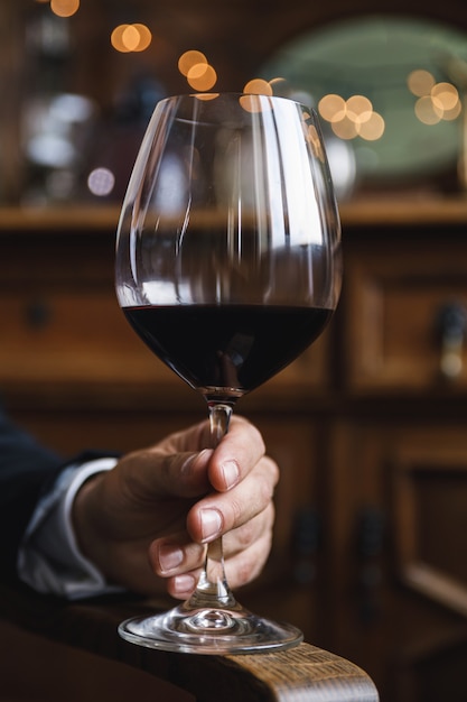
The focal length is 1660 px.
**Question:** Relative to the camera, is the wine glass near 227,291 nearer than the white shirt cuff near 59,541?
**Answer:** yes

**Question:** What's the camera's distance to the glass stem near 214,551? Report lengths in cm.
**Answer:** ~67.2 centimetres

**Question:** Would the glass base near 211,631 be more than 32 centimetres from the camera in this shot?
**Answer:** yes

